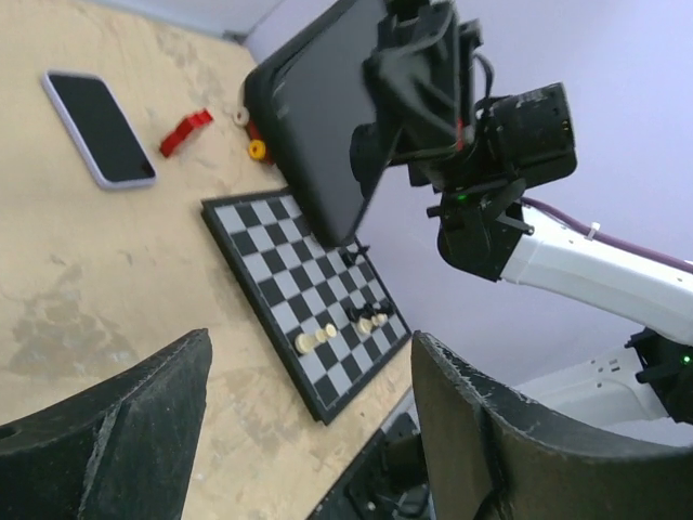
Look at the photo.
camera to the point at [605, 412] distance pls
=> roughly 47 cm
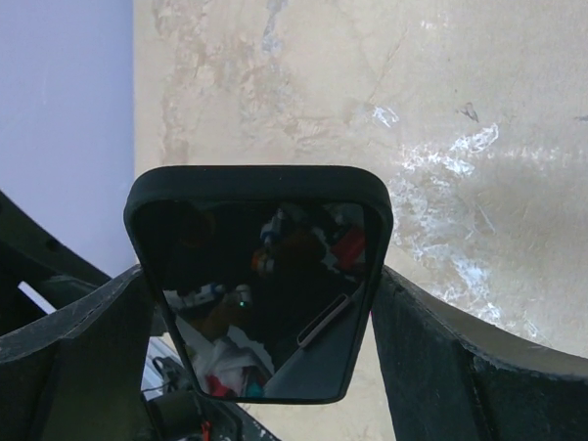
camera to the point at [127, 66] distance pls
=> roughly 72 cm
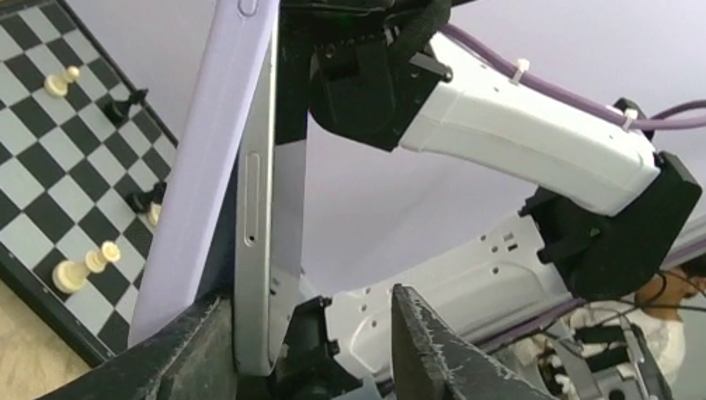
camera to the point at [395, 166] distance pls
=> roughly 78 cm
